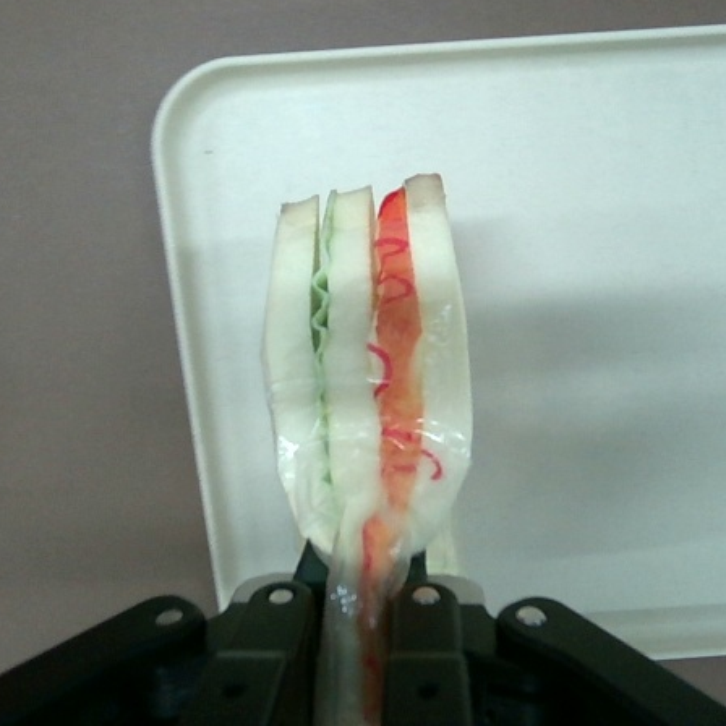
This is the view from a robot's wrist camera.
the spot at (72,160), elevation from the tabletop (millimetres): 0
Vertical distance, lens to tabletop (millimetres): 260
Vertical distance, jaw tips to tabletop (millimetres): 110
